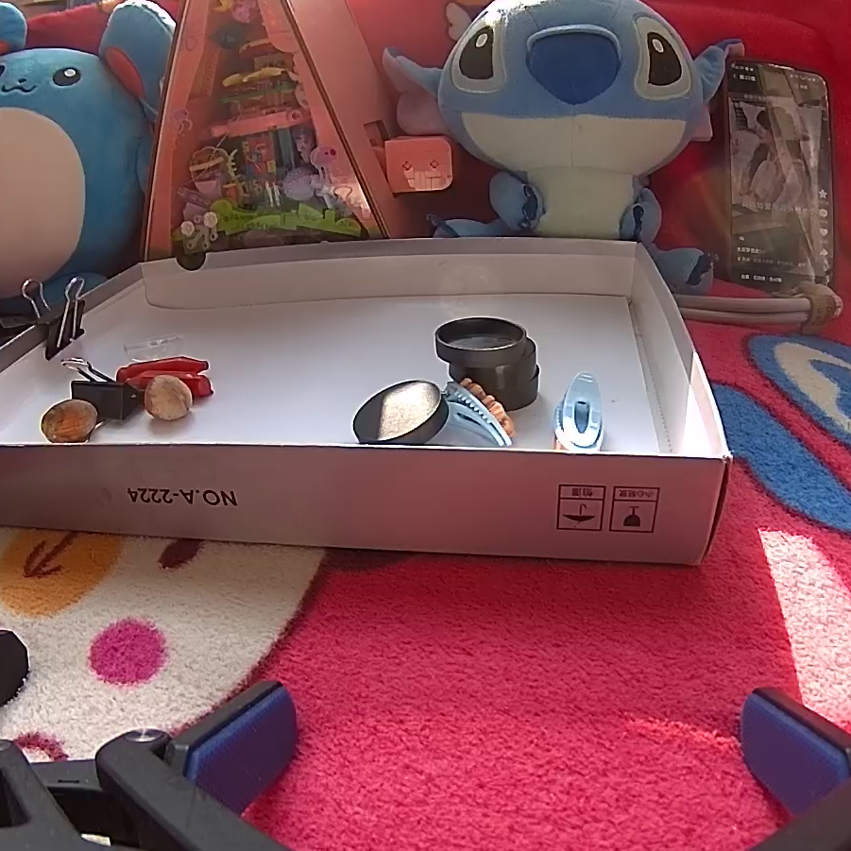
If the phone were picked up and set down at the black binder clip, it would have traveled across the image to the left.
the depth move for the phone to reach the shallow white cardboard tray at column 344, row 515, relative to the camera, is closer
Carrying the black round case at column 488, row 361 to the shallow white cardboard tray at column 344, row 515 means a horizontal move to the left in the frame.
